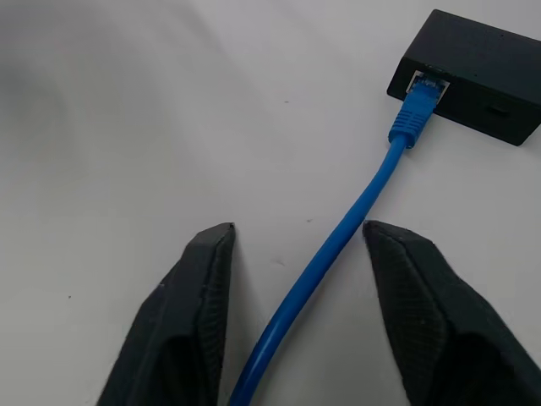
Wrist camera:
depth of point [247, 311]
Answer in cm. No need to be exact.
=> 10
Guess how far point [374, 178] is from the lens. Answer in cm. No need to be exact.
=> 12
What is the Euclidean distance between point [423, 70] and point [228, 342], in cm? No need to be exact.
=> 13
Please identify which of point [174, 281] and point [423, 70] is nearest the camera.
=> point [174, 281]
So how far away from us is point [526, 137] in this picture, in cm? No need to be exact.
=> 13
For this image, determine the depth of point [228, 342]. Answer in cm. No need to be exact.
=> 9
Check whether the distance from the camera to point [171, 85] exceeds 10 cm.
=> yep
